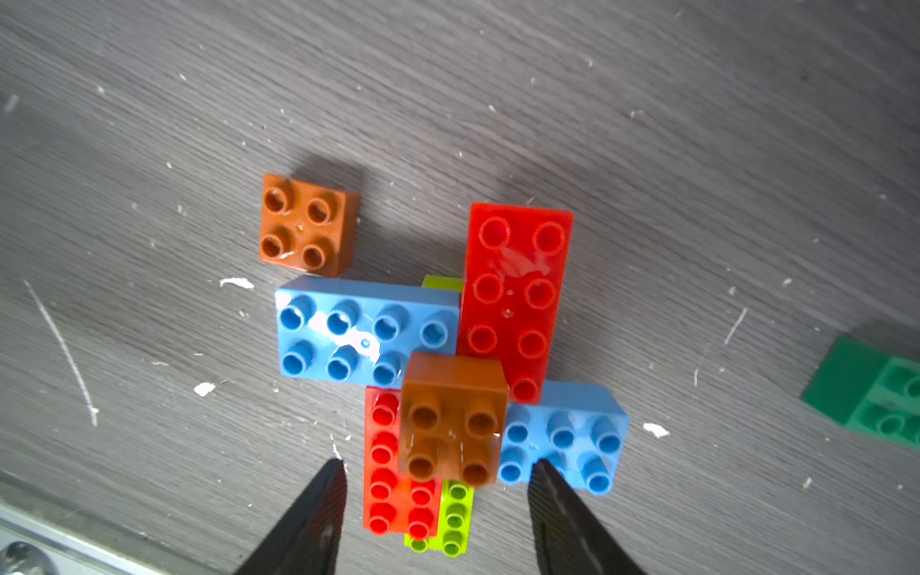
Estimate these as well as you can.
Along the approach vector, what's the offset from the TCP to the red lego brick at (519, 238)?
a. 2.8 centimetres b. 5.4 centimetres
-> a
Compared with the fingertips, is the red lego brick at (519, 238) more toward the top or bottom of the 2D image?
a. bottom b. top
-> b
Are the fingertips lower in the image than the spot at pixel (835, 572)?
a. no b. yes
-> a
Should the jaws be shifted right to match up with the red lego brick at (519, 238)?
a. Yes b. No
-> a
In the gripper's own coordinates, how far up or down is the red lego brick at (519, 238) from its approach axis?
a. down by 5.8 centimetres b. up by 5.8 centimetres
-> b
